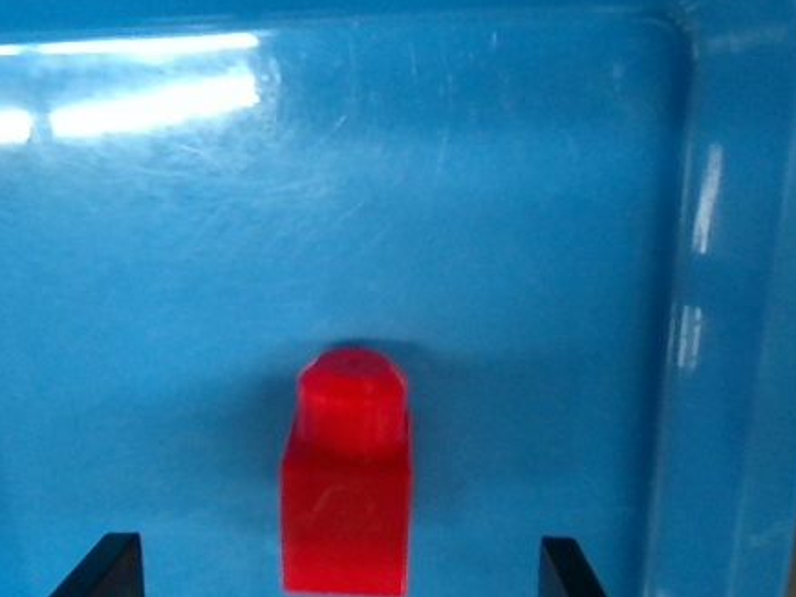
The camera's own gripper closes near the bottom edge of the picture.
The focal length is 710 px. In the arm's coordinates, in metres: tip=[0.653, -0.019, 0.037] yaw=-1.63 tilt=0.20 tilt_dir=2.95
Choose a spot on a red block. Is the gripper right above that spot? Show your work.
Red block: pixel (348, 451)
Spot straight below the gripper: (341, 569)
Error right in the picture ~ 0.002 m
Error up in the picture ~ 0.029 m
Picture right, in the arm's axes = (cos(yaw), sin(yaw)) = (cos(-1.63), sin(-1.63)) = (-0.059, -0.998)
Picture up, in the arm's axes = (-sin(yaw), cos(yaw)) = (0.998, -0.059)
Move = error right * picture right + error up * picture up = 0.002 * (-0.059, -0.998) + 0.029 * (0.998, -0.059) = (0.029, -0.004) m
Target = tip + move = (0.653, -0.019) + (0.029, -0.004) = (0.682, -0.023) m
Length of the move = sqrt(0.029**2 + (-0.004)**2) = 0.029 m
Lined up (within 0.02 m)? 0.029 >= 0.02, so no
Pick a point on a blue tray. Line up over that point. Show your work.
Blue tray: pixel (141, 145)
Spot straight below the gripper: (341, 569)
Error right in the picture ~ -0.047 m
Error up in the picture ~ 0.098 m
Picture right, in the arm's axes = (cos(yaw), sin(yaw)) = (cos(-1.63), sin(-1.63)) = (-0.059, -0.998)
Picture up, in the arm's axes = (-sin(yaw), cos(yaw)) = (0.998, -0.059)
Move = error right * picture right + error up * picture up = -0.047 * (-0.059, -0.998) + 0.098 * (0.998, -0.059) = (0.101, 0.041) m
Target = tip + move = (0.653, -0.019) + (0.101, 0.041) = (0.754, 0.022) m
Length of the move = sqrt(0.101**2 + 0.041**2) = 0.109 m
Lined up before moving (within 0.02 m)? 0.109 >= 0.02, so no
